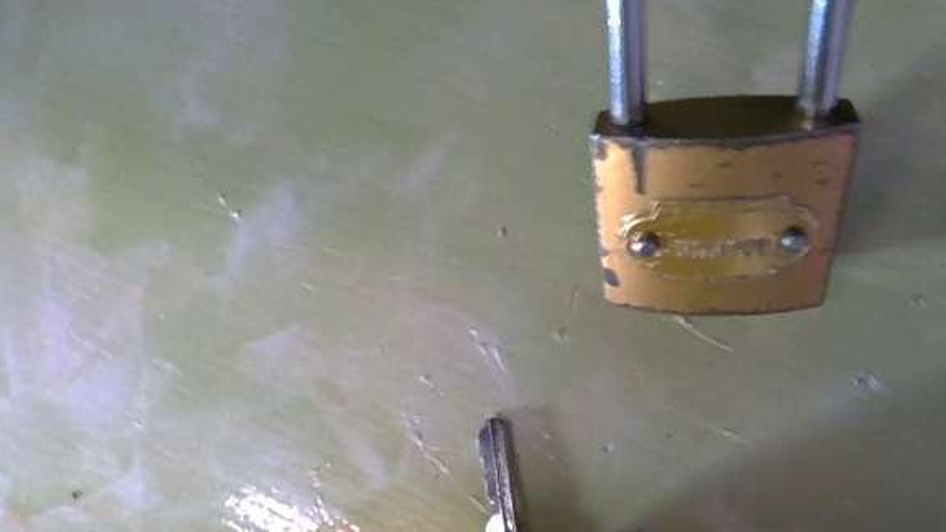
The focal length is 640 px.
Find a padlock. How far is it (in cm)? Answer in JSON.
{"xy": [721, 191], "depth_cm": 7.4}
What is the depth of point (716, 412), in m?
0.093
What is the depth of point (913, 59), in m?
0.092
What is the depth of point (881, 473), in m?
0.088
